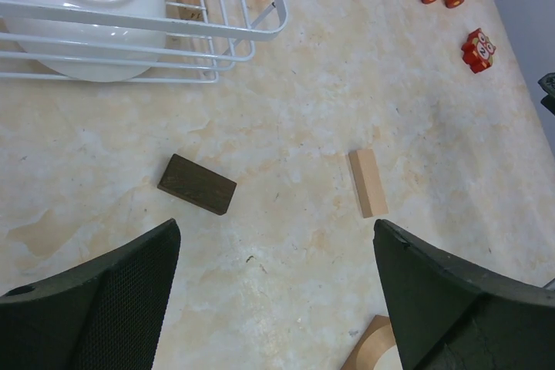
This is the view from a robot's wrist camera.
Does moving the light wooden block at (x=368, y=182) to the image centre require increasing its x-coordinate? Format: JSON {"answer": "no"}
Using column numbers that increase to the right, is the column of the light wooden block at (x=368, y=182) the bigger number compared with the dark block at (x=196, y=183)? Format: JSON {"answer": "yes"}
